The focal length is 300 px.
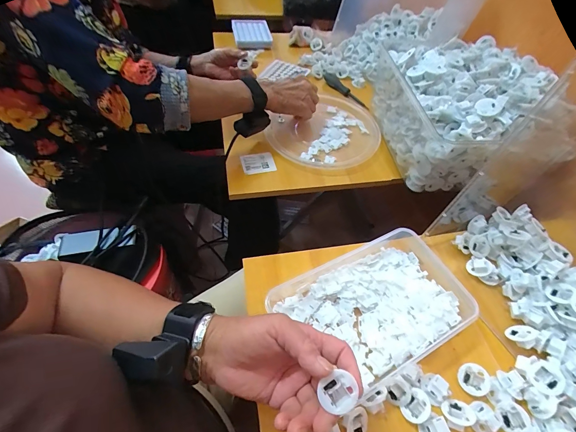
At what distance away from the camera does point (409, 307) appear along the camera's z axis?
37.9 centimetres

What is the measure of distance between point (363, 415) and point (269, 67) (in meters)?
0.725

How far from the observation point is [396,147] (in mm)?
551

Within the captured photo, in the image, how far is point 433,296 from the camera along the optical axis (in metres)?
0.385

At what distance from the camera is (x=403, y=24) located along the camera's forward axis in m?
0.742

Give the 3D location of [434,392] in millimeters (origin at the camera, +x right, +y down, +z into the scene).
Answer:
(167, 200, 331)

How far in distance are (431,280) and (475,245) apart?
10.6 cm

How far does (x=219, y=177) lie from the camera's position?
24.99 inches

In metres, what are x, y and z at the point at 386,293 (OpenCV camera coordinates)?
(0.132, 0.104, 0.390)

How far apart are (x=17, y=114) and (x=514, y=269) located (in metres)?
0.798

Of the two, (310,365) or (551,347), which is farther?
(551,347)

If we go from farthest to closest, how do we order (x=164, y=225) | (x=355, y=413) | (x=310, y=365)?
1. (x=164, y=225)
2. (x=355, y=413)
3. (x=310, y=365)

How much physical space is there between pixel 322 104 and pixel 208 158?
27.8 cm

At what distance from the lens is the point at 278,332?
0.248m

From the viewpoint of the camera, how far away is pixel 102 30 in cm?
36.9

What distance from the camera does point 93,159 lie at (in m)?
0.564

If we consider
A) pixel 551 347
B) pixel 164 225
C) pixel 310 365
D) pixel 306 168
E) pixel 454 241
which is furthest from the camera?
pixel 164 225

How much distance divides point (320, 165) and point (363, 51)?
440 millimetres

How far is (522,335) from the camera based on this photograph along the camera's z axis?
0.364 meters

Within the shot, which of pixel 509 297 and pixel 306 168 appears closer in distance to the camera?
pixel 509 297

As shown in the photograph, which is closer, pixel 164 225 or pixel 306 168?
pixel 306 168

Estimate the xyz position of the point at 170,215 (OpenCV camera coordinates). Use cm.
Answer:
(-27.1, -0.1, 69.2)

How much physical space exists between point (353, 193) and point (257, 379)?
27.97 inches
